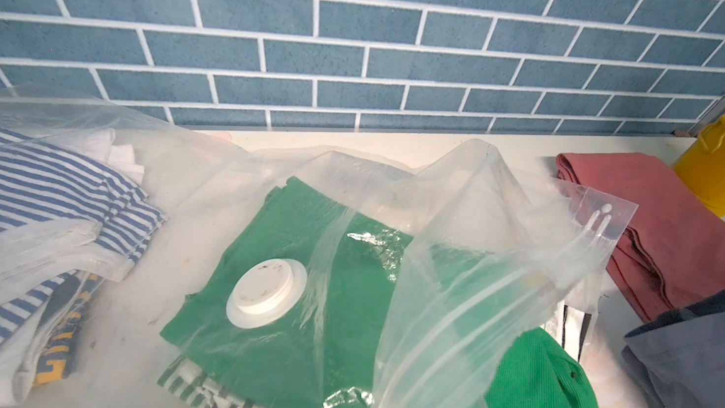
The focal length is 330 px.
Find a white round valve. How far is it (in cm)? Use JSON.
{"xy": [271, 285], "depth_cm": 25.7}
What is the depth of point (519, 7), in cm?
39.4
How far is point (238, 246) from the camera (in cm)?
28.8
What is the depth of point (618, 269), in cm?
35.3
